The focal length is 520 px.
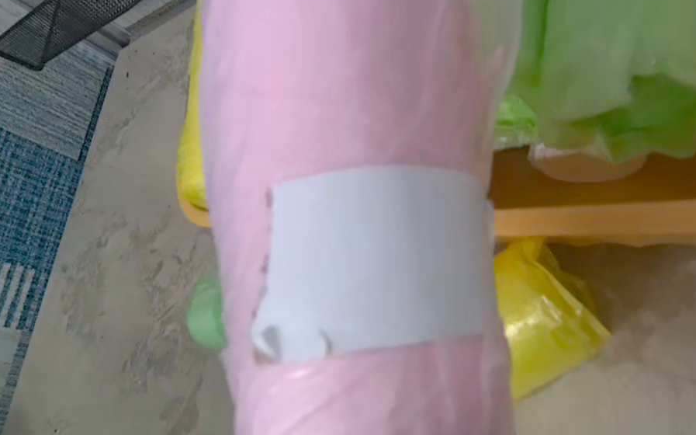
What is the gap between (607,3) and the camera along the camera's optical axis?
14.6cm

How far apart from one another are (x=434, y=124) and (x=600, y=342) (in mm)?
142

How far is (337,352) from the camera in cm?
6.9

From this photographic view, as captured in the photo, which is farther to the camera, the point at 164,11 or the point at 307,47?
the point at 164,11

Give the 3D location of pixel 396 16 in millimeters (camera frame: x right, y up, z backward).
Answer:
(7, 27, -78)

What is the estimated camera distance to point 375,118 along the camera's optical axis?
0.075 metres

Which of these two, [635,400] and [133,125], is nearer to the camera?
[635,400]

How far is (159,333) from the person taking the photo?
0.430 metres

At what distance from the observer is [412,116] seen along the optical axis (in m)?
0.076

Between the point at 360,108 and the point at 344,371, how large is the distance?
0.034 meters

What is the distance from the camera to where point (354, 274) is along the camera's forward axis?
7.1 centimetres

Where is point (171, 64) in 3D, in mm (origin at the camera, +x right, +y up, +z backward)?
(-186, 152, -581)

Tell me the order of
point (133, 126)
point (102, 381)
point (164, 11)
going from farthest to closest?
point (164, 11)
point (133, 126)
point (102, 381)

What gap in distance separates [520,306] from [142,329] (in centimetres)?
36.0

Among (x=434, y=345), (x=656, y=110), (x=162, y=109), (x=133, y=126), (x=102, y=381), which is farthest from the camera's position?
(x=133, y=126)

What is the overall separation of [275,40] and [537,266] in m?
0.137

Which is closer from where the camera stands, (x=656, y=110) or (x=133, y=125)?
(x=656, y=110)

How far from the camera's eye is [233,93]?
81mm

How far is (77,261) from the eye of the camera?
1.914 feet

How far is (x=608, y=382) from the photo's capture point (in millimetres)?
198

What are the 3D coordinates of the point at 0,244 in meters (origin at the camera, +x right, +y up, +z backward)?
(-0.410, -0.031, -0.653)

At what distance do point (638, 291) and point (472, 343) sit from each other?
16.2cm

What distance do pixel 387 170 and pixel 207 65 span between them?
3.6 cm
